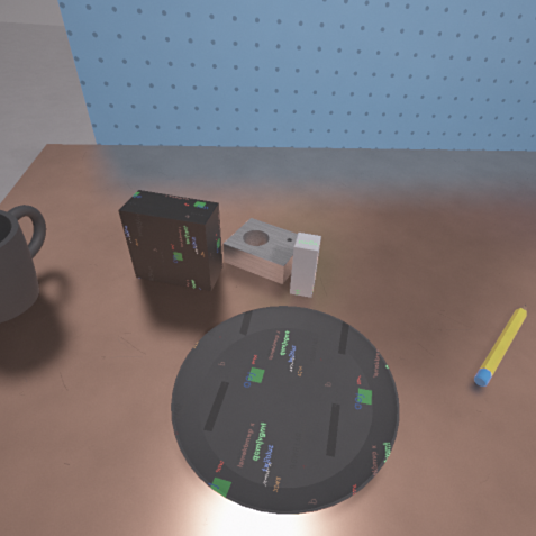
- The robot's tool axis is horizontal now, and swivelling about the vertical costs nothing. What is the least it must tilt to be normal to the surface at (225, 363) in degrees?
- Around 90°.
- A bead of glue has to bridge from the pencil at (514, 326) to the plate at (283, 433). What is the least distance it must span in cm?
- Around 6.9 centimeters.
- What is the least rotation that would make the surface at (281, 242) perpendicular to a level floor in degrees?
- Around 89°.
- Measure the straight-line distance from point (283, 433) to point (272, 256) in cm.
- Around 16.1 centimeters.
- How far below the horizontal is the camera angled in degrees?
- Around 41°.
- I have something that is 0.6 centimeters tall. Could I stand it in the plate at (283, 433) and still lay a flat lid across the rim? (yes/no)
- Yes.
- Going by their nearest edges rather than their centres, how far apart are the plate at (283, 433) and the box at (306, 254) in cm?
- Around 2.5 centimeters.
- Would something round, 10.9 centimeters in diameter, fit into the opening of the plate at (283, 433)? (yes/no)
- Yes.
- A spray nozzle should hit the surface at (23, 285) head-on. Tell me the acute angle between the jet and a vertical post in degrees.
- Around 83°.
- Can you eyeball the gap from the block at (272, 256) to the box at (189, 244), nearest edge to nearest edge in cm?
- Around 0.9 centimeters.
